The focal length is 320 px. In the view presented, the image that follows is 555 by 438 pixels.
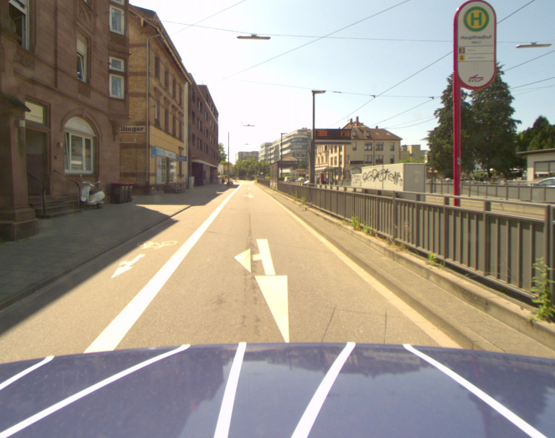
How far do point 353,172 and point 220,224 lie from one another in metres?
66.0

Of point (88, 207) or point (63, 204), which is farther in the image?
point (88, 207)

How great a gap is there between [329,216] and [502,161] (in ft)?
141

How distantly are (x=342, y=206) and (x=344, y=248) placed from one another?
203cm

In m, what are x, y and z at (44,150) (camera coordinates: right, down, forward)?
(-8.62, -2.50, 10.78)

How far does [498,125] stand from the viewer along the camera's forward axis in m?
43.5

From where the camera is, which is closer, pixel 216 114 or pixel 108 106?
pixel 108 106

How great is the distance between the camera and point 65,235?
26.0ft

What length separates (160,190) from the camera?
82.9 ft

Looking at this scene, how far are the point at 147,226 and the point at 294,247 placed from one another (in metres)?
5.34

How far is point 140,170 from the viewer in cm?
2252

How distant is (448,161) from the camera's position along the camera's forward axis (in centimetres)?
4382

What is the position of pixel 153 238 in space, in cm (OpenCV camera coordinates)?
(-348, 51, 869)

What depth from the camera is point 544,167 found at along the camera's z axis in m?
29.3

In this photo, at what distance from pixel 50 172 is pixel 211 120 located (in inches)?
1992

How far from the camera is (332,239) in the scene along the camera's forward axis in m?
7.92

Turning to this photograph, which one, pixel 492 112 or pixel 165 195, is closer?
pixel 165 195

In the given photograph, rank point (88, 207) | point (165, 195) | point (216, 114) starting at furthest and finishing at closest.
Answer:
point (216, 114), point (165, 195), point (88, 207)

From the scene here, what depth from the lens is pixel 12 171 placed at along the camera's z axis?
20.9 ft

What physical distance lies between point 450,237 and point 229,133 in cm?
6750

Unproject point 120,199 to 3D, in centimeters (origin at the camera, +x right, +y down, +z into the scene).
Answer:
(-796, -99, 1534)

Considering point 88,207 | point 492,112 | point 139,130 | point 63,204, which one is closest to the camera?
point 63,204

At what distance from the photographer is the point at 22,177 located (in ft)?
22.0
